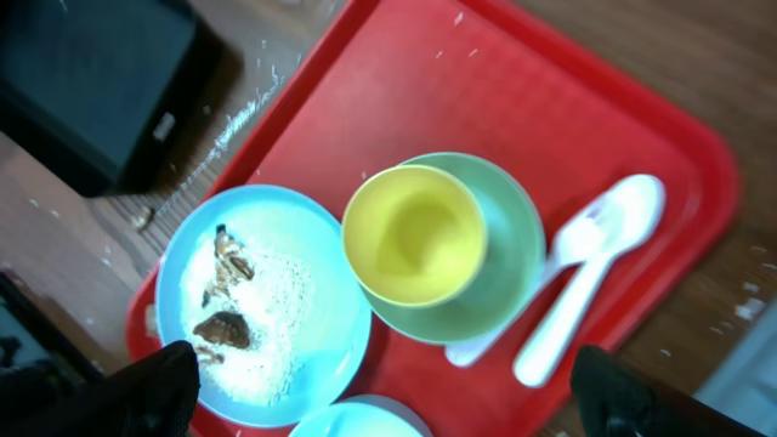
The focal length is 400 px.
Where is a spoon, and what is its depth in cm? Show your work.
Pixel: (627, 223)
Edge pixels: (534, 387), (649, 176)
Span in the image = sqrt((649 - 534)**2 + (387 - 176)**2) = 240 px
Real span ~ 15.8 cm
Depth = focal length * real span / span in the image = 400 * 15.8 / 240 = 26.3 cm
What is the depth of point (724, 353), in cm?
24.8
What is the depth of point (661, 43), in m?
0.266
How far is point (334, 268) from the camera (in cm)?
29.8
